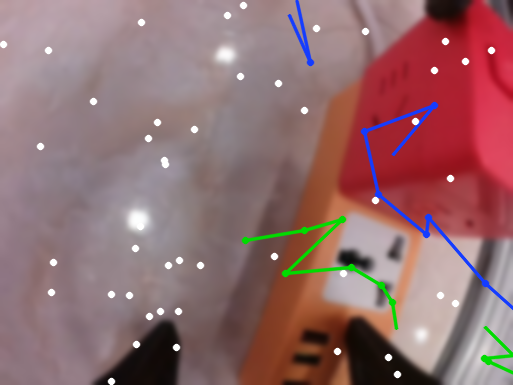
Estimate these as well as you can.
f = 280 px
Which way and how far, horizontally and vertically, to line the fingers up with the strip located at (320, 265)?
right 2.1 cm, then up 2.3 cm
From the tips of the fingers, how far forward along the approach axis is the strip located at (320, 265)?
1.1 cm
